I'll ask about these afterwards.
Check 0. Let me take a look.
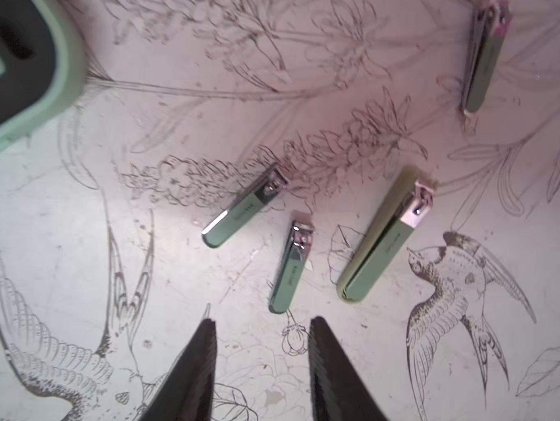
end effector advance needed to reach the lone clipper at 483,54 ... 10.0 centimeters.
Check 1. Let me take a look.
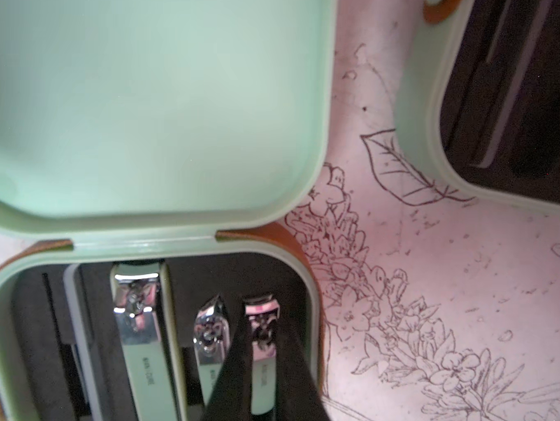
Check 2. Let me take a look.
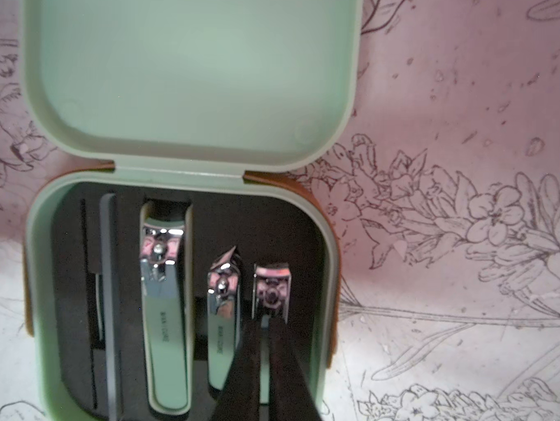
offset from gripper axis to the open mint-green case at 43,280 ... 8.3 centimeters left, then 0.9 centimeters up.
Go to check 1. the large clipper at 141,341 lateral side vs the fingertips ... Left.
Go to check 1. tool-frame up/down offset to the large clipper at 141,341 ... 0.3 centimeters down.
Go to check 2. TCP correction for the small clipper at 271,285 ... 0.2 centimeters right, then 1.2 centimeters up.
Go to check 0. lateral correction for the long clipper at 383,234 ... Right.
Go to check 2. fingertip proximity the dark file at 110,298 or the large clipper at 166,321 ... The large clipper.
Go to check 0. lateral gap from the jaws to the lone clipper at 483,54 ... 11.8 centimeters right.
